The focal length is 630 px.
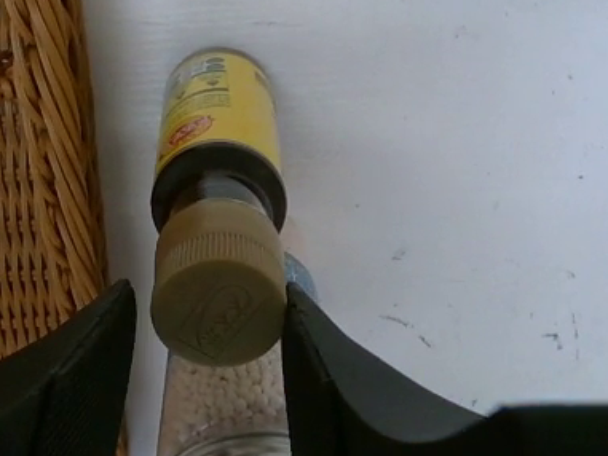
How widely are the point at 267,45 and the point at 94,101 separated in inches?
2.91

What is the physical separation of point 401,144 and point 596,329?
0.154m

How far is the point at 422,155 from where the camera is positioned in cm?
28.1

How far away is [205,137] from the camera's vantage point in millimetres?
163

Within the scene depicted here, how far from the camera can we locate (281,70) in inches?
10.04

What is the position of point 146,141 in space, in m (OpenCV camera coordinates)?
(-0.067, -0.037, 0.261)

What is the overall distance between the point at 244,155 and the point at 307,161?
11.8 centimetres

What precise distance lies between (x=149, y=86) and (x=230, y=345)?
154 millimetres

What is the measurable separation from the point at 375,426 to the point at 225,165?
3.97 inches

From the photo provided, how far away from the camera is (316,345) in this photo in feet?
0.336

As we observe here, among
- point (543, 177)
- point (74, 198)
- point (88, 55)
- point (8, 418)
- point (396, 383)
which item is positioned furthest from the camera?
point (543, 177)

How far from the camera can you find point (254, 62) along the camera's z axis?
0.251m

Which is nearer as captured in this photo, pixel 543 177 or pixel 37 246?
pixel 37 246

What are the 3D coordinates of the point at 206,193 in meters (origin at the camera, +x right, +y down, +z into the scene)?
(-0.023, -0.008, 0.144)

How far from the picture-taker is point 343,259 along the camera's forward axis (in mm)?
302

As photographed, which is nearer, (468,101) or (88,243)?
(88,243)

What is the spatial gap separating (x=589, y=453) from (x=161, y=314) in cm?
9.9

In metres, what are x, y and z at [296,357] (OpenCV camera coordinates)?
(-0.002, 0.022, 0.107)

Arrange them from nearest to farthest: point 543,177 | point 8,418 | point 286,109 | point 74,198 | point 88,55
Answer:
point 8,418
point 74,198
point 88,55
point 286,109
point 543,177

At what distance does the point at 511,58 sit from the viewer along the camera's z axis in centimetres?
26.5

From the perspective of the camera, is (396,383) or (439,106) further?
(439,106)

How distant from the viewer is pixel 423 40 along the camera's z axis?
0.843ft

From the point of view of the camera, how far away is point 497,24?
258mm
